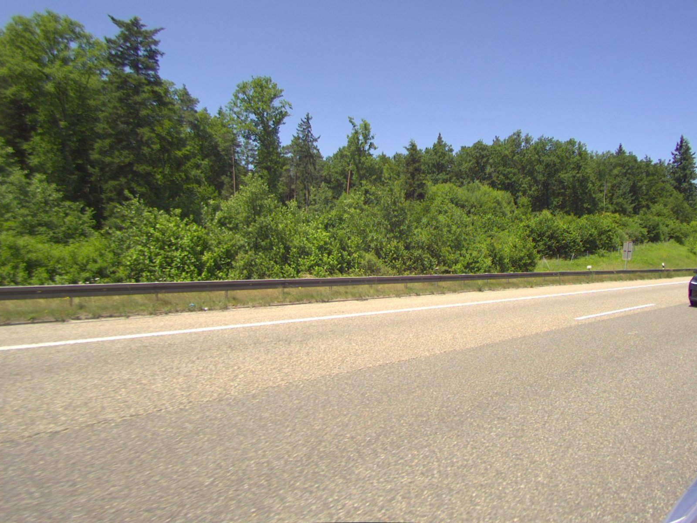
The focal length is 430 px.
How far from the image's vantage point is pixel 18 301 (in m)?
10.3

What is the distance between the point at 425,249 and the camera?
24497mm

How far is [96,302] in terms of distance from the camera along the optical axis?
11175mm

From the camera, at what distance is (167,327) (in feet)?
29.4

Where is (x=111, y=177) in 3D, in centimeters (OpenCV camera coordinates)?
(-2375, -815, 4443)

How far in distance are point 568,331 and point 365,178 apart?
62.9 m

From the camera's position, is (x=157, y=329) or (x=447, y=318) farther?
(x=447, y=318)

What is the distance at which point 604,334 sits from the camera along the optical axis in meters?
8.15

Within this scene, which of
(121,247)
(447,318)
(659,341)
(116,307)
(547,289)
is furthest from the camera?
(547,289)

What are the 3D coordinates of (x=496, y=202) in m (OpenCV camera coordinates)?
(24.88, -9.54, 71.56)

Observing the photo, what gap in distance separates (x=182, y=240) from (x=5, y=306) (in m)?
6.82

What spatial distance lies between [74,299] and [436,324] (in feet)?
29.2

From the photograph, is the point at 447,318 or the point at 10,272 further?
the point at 10,272

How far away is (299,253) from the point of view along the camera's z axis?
65.7 ft

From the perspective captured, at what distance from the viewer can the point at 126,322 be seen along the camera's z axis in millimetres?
9530

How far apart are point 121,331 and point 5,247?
7657 millimetres

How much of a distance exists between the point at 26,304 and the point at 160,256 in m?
5.92

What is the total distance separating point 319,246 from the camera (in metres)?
20.4

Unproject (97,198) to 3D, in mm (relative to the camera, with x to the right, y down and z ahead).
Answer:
(-30398, -7293, 53763)

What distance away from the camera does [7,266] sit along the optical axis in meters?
12.9

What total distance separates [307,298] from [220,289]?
9.09 feet

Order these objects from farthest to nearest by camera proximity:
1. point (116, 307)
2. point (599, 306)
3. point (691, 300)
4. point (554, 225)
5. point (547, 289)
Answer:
point (554, 225) → point (547, 289) → point (691, 300) → point (599, 306) → point (116, 307)

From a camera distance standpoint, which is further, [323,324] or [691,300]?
[691,300]
